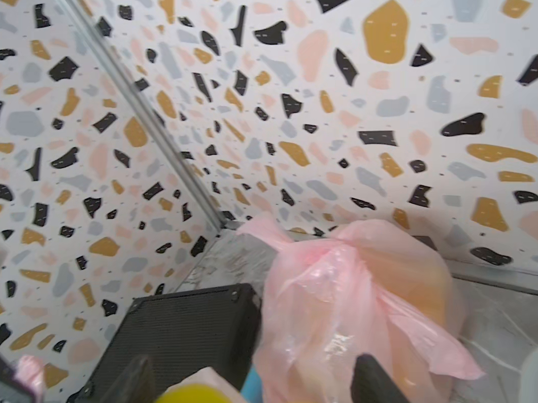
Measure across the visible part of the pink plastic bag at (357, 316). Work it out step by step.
True span ≈ 25.0 cm
Endpoints: (262, 328), (462, 303)
Apparent span = √((462 - 262)² + (328 - 303)²) = 202 px
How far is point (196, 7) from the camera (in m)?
0.526
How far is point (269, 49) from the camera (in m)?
0.493
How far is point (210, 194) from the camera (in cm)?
89.7
